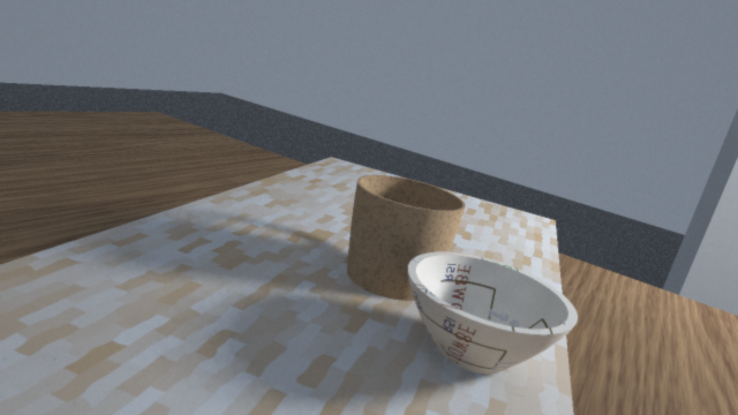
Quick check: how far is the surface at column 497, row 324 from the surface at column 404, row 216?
10 cm

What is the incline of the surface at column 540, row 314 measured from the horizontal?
60°

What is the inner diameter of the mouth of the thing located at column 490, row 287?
9 cm

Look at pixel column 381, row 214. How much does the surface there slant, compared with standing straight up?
3°

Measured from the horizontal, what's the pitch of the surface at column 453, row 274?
61°

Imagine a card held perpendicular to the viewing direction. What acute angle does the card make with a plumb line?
17°

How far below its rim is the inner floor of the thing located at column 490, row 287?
4 cm

